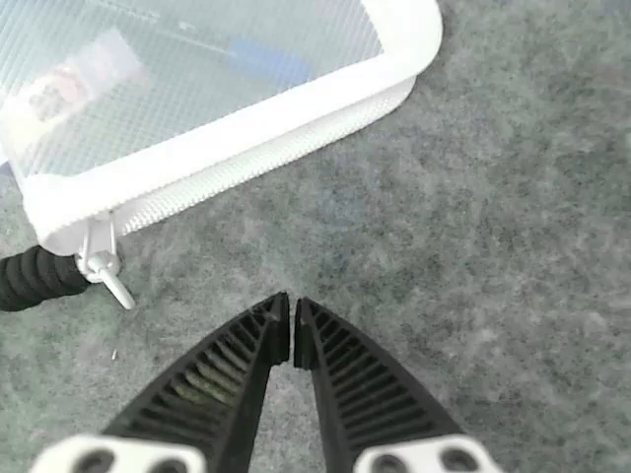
<question>Length of the straight line joining pixel [526, 121] and pixel [118, 341] (cm)?</question>
<answer>~14.4 centimetres</answer>
<question>How much is the distance from pixel [331, 337] to pixel [417, 41] (cm)?</question>
<answer>About 9.3 centimetres apart.</answer>
<question>what's the gap in depth from pixel [331, 337] to pixel [526, 121]
In cm, please.</question>
<answer>My estimate is 2.4 centimetres.</answer>
<question>Order pixel [331, 400] and pixel [118, 341] by distance to the camera: which is closest?</question>
<answer>Closer: pixel [331, 400]</answer>
